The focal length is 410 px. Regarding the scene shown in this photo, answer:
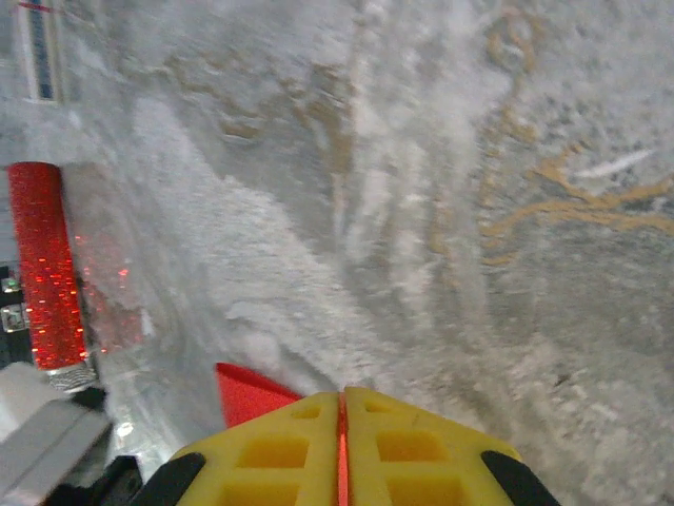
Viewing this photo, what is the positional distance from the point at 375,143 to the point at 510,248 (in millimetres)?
40

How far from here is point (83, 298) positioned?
38.7cm

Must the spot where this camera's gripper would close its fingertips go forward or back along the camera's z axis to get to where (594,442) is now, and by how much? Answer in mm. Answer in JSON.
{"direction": "back", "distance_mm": 21}

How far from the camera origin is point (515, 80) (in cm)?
7.3

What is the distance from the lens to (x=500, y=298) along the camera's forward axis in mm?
81

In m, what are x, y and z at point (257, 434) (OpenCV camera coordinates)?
(-0.014, 0.031, 0.071)

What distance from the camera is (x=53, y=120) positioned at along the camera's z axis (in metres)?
0.376

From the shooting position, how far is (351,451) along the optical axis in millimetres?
65

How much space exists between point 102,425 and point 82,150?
0.805ft

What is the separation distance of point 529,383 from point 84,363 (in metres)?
0.413

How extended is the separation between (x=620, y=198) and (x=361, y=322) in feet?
0.218

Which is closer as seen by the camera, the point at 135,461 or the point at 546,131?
the point at 546,131

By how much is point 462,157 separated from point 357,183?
0.099 ft

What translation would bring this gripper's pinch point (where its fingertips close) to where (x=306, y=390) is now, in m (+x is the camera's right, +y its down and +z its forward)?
(-0.011, 0.010, 0.042)

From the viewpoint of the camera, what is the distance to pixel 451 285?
0.089m

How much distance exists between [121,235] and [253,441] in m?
0.236

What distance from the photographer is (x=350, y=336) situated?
11.6cm

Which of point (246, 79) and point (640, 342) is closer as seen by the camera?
point (640, 342)

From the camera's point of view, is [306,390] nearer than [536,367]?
No

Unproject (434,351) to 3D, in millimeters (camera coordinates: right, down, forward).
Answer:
(22, 23, 95)

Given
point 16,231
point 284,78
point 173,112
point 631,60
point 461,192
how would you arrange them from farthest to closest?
point 16,231 → point 173,112 → point 284,78 → point 461,192 → point 631,60

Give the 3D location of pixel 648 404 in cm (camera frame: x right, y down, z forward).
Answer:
(5.0, 2.4, 6.5)

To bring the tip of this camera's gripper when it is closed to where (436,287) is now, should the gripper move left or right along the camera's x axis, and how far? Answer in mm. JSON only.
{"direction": "right", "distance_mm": 21}

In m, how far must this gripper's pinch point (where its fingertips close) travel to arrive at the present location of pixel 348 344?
0.026

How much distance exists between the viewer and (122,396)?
1.084 ft

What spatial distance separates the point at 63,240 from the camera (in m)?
0.374

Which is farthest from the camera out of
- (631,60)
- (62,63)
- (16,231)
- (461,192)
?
(16,231)
